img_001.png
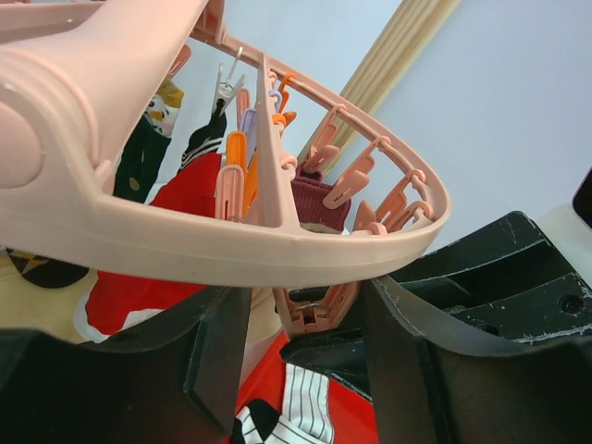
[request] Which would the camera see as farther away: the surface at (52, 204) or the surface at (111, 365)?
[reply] The surface at (52, 204)
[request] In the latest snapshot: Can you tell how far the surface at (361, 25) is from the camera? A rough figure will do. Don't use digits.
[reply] Twenty-seven inches
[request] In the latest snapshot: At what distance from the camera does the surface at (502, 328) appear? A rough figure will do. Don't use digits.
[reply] Six inches
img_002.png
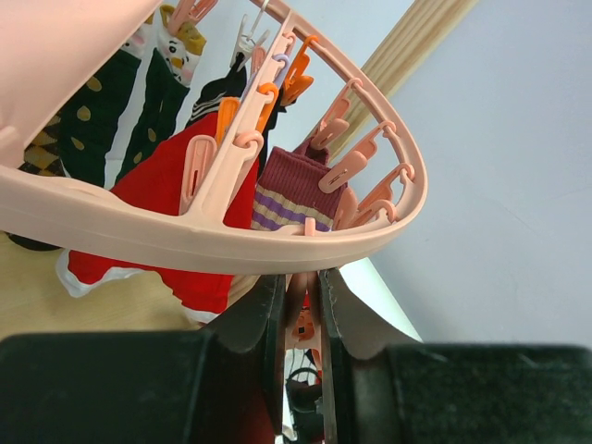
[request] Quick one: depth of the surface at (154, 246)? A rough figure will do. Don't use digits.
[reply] Four inches
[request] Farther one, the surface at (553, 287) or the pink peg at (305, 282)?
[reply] The surface at (553, 287)
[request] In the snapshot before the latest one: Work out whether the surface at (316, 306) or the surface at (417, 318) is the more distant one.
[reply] The surface at (316, 306)
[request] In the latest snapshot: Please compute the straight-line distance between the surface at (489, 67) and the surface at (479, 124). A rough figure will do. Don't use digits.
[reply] Four inches
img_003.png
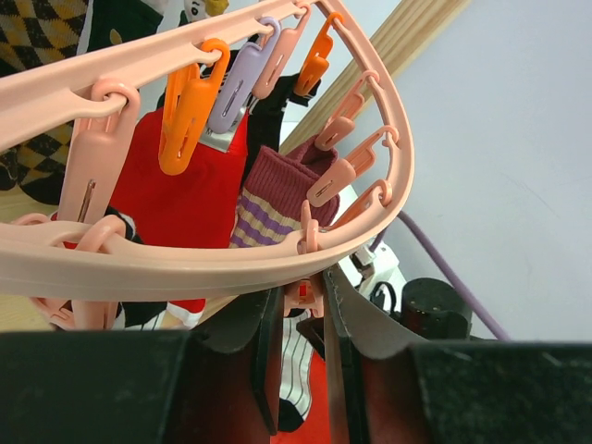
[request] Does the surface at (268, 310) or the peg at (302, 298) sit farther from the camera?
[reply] The peg at (302, 298)
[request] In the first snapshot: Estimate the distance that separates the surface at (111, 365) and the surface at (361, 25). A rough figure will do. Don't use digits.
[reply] Thirty inches
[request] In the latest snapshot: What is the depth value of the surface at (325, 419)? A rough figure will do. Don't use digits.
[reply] Twenty-one inches
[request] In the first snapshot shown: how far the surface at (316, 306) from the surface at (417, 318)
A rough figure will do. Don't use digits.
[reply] Three inches
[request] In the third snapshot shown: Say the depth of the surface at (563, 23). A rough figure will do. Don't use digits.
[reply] Twenty-three inches
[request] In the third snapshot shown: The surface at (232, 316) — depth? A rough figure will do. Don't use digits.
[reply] Three inches
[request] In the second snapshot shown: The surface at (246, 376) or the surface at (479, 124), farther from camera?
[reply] The surface at (479, 124)
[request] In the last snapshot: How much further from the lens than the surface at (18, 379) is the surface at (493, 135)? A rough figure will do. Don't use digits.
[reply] Twenty-six inches
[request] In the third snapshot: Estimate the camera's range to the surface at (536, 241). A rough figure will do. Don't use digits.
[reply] Twenty-six inches
